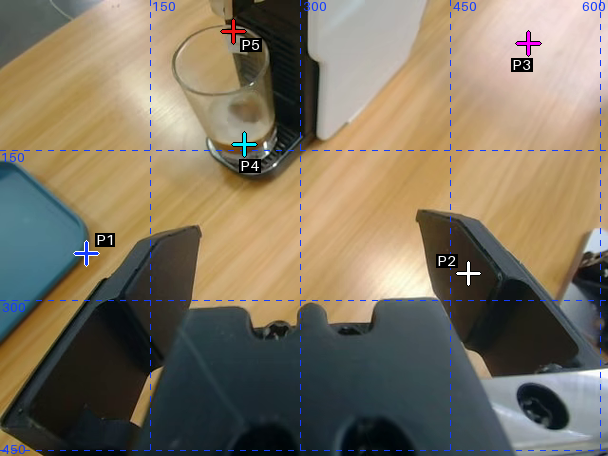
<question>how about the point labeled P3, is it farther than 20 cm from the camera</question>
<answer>Yep</answer>
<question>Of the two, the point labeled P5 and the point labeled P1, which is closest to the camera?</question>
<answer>The point labeled P5</answer>
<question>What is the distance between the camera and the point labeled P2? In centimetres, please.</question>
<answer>8.8 cm</answer>
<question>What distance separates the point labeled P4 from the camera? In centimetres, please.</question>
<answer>24.8 cm</answer>
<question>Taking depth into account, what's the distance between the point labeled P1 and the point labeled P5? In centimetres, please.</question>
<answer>23.3 cm</answer>
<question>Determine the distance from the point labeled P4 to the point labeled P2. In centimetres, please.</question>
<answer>21.5 cm</answer>
